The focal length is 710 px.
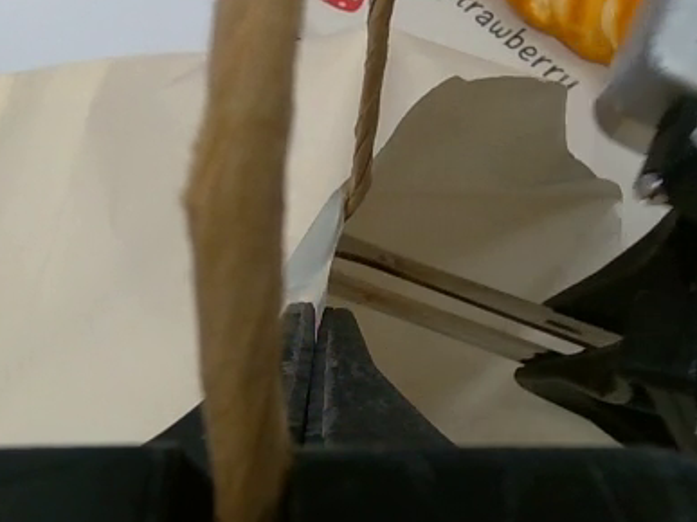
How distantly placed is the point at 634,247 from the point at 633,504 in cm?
20.4

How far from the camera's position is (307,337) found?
0.12 metres

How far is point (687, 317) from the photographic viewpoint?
0.15 m

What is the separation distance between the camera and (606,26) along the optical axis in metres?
0.38

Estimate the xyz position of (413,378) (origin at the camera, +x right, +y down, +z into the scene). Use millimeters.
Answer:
(30, 54, 325)

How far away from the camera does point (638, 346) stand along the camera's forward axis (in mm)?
158

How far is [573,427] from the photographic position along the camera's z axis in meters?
0.32

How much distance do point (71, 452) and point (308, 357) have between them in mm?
77

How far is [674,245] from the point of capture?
177 mm

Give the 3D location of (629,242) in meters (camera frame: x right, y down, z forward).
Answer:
(0.142, -0.010, 0.355)

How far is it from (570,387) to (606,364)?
0.03m

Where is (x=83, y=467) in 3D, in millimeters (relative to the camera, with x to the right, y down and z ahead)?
(-13, 10, 35)

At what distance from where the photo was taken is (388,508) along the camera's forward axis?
0.109 ft

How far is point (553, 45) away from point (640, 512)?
0.42m

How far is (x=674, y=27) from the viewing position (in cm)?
11.4

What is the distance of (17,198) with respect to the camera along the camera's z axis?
16.30 inches

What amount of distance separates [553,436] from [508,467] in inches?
12.20

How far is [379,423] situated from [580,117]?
34.7 centimetres
